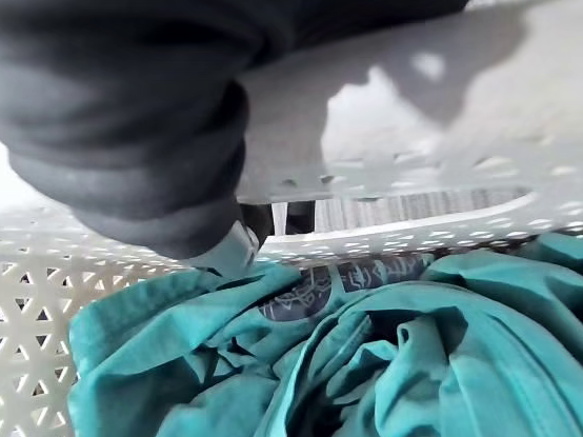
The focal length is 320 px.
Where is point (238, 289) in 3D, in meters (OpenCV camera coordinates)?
(-0.030, 0.040, 0.180)

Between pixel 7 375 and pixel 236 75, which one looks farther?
pixel 7 375

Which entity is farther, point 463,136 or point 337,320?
point 337,320

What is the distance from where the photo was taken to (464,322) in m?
0.138

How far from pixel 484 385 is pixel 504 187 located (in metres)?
0.073

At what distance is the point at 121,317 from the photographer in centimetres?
17.2

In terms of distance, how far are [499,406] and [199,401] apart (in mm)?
127

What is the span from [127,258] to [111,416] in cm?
8.1

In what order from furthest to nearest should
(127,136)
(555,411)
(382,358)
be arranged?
(382,358) > (555,411) > (127,136)

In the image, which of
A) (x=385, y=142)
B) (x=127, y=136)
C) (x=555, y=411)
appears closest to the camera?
(x=127, y=136)

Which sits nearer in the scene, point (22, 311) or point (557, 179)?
point (557, 179)

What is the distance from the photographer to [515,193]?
100 millimetres

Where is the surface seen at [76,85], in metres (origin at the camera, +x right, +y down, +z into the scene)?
(-0.026, -0.016, 0.037)

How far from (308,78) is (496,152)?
4.3cm

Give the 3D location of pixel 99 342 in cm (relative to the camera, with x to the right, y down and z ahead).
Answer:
(-10.0, 6.5, 16.2)

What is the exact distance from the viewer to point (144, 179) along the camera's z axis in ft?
0.179

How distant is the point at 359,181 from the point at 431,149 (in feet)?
0.066

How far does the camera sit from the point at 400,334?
140 mm

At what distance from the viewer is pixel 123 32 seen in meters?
0.036

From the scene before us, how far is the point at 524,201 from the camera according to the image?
11.0cm

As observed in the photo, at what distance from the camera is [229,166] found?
0.213 feet

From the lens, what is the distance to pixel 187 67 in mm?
42

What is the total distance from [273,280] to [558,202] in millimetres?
132
